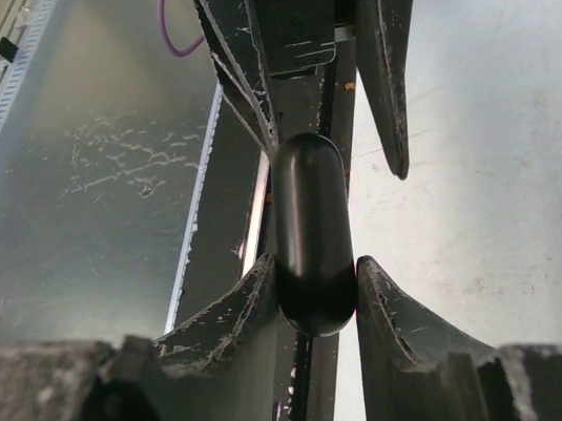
The camera is separated from the black charging case @ (x=312, y=201) by 13.6cm.
Going straight from the surface at (x=228, y=164) to the black charging case @ (x=312, y=201) covers 34.1cm.
The surface at (x=318, y=59) appears at a camera distance of 22.6cm.
The distance from the surface at (x=249, y=323) to the surface at (x=165, y=77) is 52.5cm.
